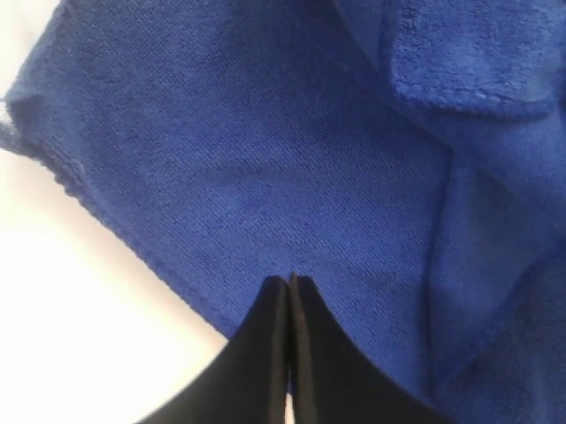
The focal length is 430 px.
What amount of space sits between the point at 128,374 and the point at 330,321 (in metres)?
0.110

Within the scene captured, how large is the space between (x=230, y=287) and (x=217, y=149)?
0.047 metres

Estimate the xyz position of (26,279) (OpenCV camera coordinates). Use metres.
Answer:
(-0.093, 0.032, 0.161)

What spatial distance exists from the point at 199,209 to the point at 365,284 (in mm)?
64

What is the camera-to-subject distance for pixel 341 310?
0.155 metres

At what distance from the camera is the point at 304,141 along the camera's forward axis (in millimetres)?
150

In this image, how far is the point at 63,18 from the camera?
0.134 m

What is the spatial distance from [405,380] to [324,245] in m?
0.060

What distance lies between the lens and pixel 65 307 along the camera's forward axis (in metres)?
0.163

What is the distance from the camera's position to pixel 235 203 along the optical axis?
0.150 meters

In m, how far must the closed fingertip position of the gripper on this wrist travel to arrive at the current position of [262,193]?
0.045

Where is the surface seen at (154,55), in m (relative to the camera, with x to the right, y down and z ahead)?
(-0.041, -0.045, 0.143)

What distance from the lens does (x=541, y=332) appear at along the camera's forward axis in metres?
0.160

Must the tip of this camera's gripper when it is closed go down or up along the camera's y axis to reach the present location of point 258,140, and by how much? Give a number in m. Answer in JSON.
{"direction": "up", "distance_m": 0.050}

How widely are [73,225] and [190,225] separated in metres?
0.048

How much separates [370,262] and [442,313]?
0.032 m

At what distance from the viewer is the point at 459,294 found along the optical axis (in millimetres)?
155

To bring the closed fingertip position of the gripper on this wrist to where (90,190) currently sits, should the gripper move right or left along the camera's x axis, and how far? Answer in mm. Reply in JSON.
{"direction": "left", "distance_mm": 63}

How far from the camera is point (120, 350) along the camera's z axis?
165mm

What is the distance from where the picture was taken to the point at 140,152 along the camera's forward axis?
0.476ft

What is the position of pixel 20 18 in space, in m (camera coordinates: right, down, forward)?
(-0.088, -0.058, 0.148)

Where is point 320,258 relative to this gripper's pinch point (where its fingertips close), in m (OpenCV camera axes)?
(0.012, -0.009, 0.033)
